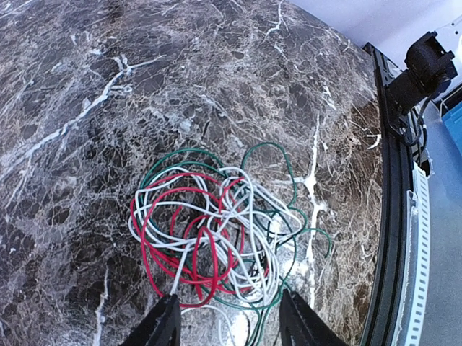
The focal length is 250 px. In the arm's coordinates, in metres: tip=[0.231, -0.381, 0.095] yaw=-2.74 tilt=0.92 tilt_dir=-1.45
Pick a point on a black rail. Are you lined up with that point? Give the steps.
Black rail: at (393, 216)
Spot straight below the gripper: (193, 296)
Offset right in the image ≈ 0.248 m
Offset up in the image ≈ 0.071 m
Image right, in the arm's axes = (cos(yaw), sin(yaw)) = (cos(-2.74), sin(-2.74)) = (-0.920, -0.391)
Image up, in the arm's axes = (-sin(yaw), cos(yaw)) = (0.391, -0.920)
Move = offset right · image right + offset up · image up = 0.248 · (-0.920, -0.391) + 0.071 · (0.391, -0.920) = (-0.200, -0.162) m
Goal = tip + move = (0.231, -0.381) + (-0.200, -0.162) = (0.031, -0.543) m
Length of the move = √((-0.200)² + (-0.162)²) = 0.257 m
Lined up (within 0.02 m)? 0.257 ≥ 0.02, so no
